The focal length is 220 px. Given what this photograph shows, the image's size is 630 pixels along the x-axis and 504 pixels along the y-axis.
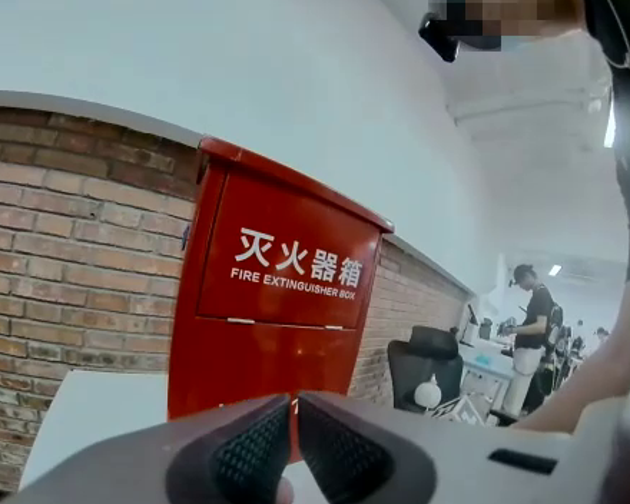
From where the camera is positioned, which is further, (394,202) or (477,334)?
(477,334)

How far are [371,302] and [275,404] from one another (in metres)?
1.18

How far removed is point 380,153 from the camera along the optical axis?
3.179 feet

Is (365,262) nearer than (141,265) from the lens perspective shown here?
Yes

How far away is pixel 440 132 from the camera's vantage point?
1508 mm

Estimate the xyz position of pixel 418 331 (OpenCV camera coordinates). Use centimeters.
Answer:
(63.6, 46.1, 119.8)

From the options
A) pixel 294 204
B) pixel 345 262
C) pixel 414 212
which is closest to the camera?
pixel 294 204

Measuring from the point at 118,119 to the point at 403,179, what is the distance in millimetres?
1183

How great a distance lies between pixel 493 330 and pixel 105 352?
495.9 centimetres

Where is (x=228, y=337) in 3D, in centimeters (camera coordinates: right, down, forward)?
(-11.1, 10.9, 25.0)

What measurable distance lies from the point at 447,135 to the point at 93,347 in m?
2.44

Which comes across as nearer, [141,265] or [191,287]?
[191,287]

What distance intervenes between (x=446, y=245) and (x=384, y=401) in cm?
130.2

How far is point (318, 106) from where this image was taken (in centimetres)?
73.1

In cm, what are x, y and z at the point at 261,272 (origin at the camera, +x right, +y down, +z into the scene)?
(-7.1, 2.7, 27.9)

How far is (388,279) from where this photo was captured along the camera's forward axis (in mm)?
1305

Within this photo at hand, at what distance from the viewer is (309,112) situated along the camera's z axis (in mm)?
707

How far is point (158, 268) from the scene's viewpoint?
0.53 m

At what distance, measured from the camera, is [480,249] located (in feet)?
7.98

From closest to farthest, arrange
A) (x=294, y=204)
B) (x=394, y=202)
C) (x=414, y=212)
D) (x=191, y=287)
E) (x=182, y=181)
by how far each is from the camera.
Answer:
(x=191, y=287)
(x=294, y=204)
(x=182, y=181)
(x=394, y=202)
(x=414, y=212)

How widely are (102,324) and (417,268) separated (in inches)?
70.26

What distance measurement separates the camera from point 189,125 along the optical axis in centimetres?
46.0

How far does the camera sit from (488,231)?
2.85 m
